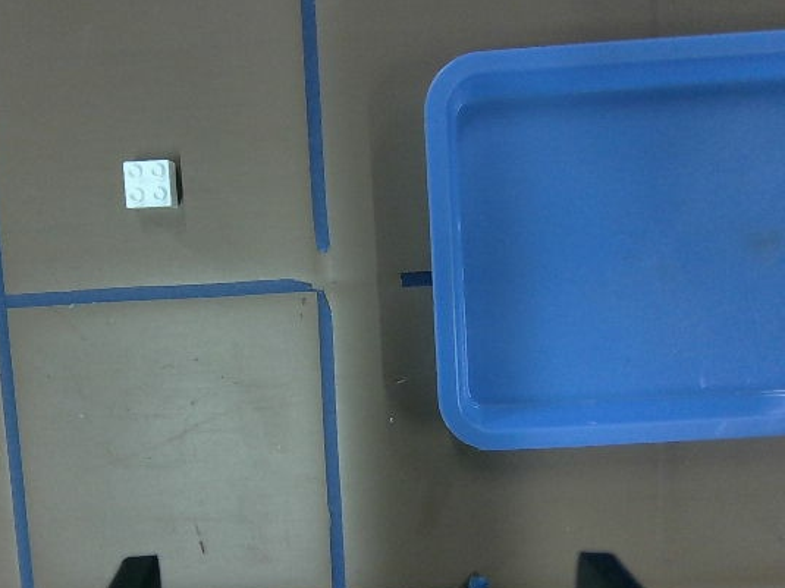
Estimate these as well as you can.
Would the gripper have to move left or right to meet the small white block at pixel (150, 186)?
left
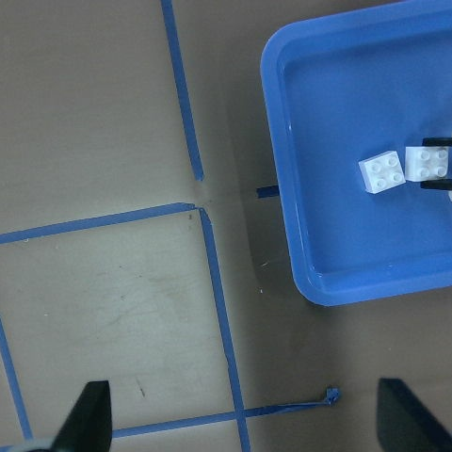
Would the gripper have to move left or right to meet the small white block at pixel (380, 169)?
right
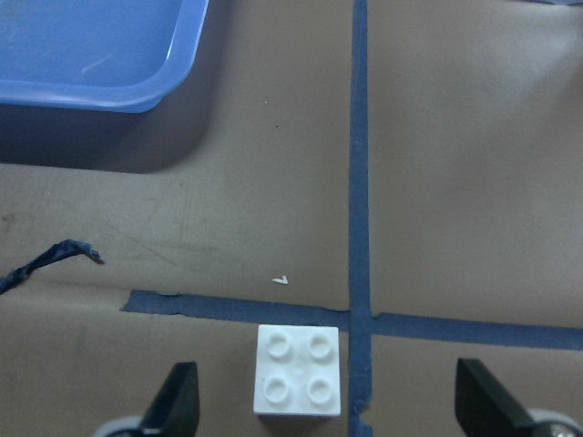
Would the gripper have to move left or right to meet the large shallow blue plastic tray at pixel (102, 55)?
left
